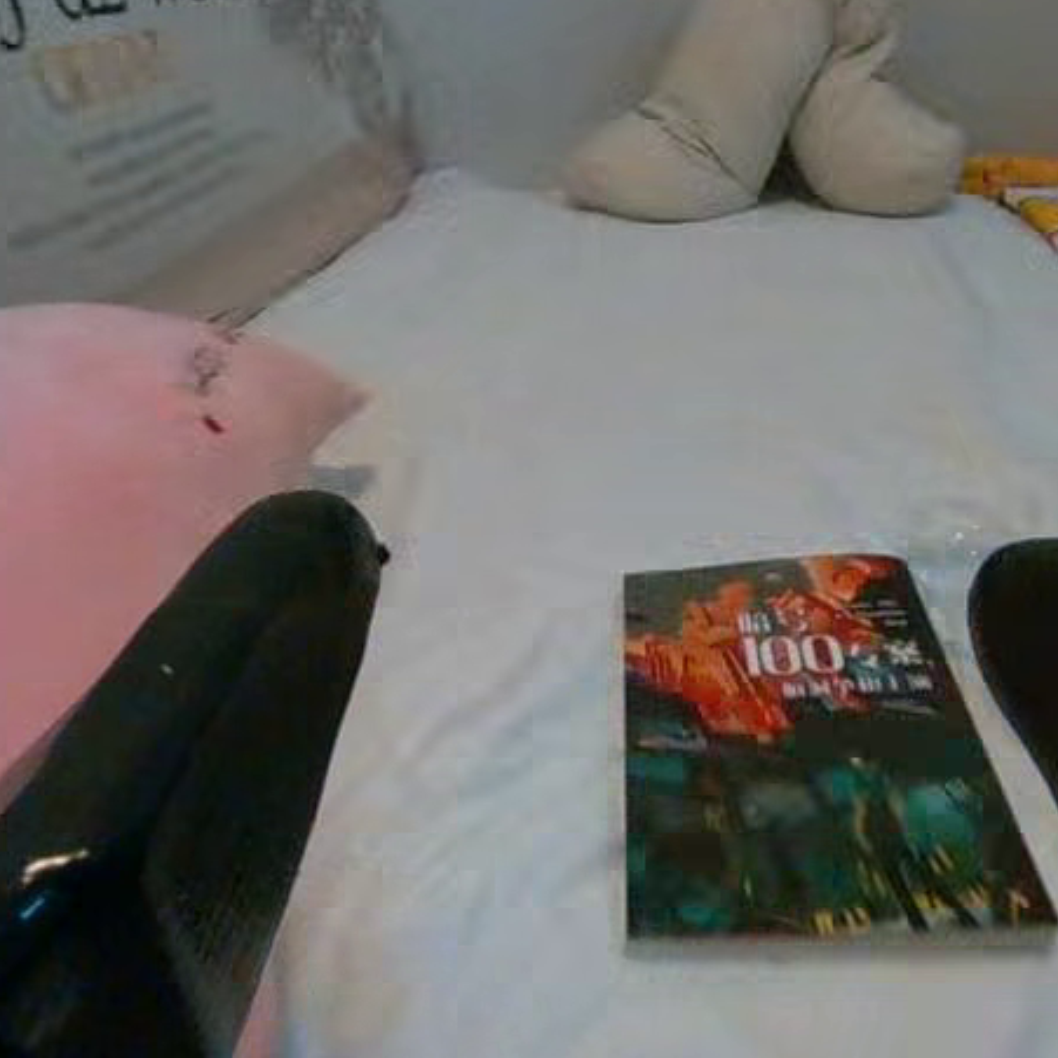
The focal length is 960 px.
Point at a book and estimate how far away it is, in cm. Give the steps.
Pixel: (815, 744)
Edges: (626, 752), (985, 750)
Span in pixels = sqrt((985 - 626)^2 + (752 - 750)^2) = 359 px
Physical span ≈ 14.6 cm
Distance from the camera = focal length * physical span / span in pixels = 960 * 14.6 / 359 = 39.0 cm
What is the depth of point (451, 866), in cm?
36.0
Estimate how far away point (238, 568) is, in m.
0.08
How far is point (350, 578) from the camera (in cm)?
9.7
